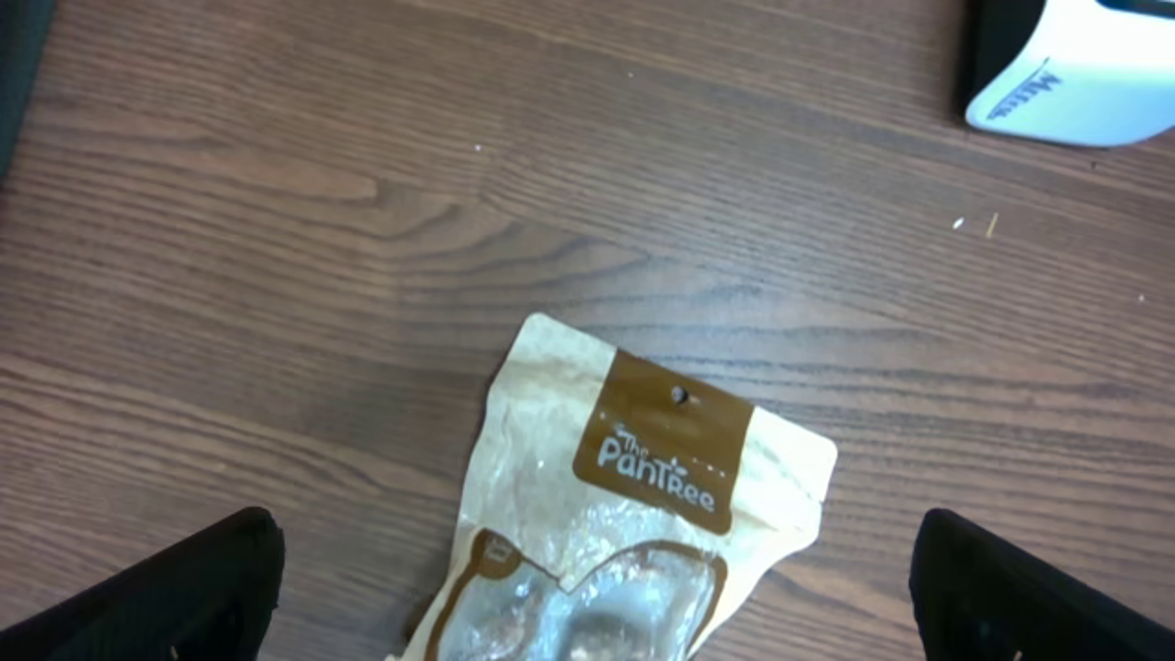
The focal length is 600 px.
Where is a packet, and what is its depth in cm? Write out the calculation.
Location: (643, 496)
Endpoints: (465, 485), (756, 580)
Size in pixels = sqrt((756 - 465)^2 + (580 - 485)^2) = 306 px
Real size ≈ 13.9 cm
Depth = focal length * real size / size in pixels = 600 * 13.9 / 306 = 27.3 cm
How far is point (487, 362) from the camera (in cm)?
28.0
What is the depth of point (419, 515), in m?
0.274
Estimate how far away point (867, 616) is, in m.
0.276
